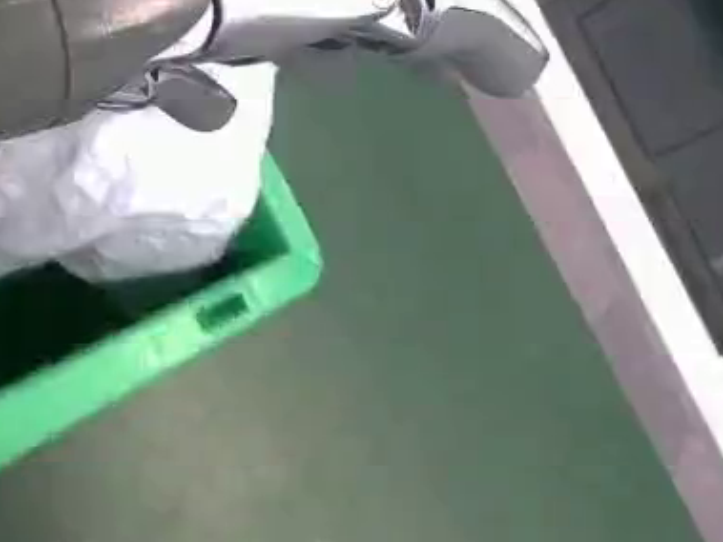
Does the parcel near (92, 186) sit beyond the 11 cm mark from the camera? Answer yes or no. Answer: yes
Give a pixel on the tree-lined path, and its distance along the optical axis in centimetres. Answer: I'd need a view that shows the tree-lined path, and this one doesn't.
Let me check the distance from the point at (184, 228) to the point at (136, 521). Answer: ~15.6 cm
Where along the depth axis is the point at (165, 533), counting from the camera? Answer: ~35.7 cm
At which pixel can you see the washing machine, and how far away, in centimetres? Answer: I don't see a washing machine.
